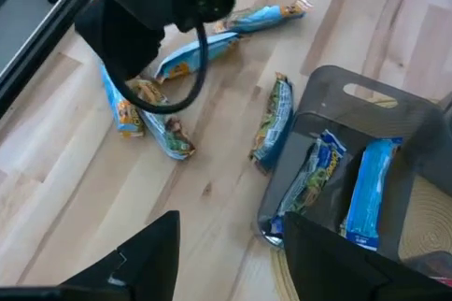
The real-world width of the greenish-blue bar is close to 3.4 centimeters.
